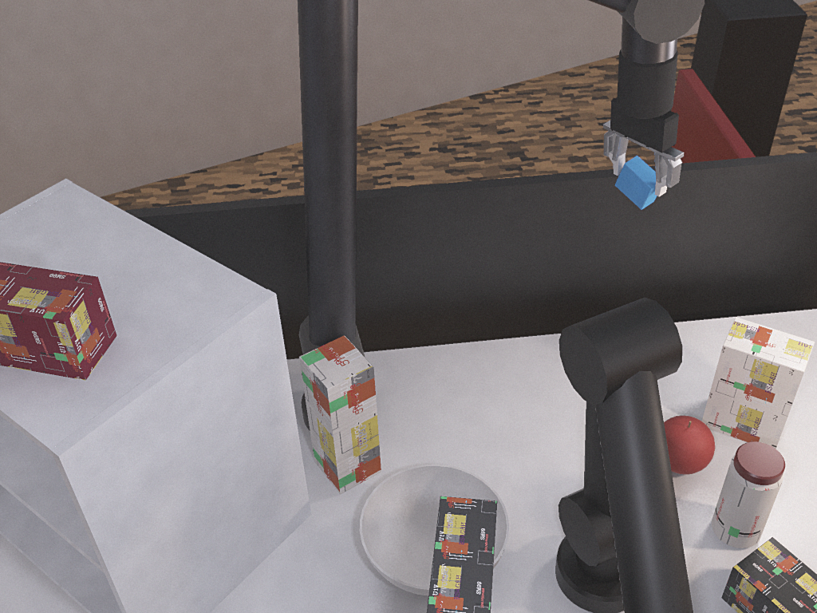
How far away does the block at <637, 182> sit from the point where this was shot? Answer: Roughly 1168 millimetres from the viewpoint.
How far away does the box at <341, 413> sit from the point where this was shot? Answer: Roughly 1141 millimetres from the viewpoint.
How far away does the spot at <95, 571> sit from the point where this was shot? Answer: Roughly 1145 millimetres from the viewpoint.
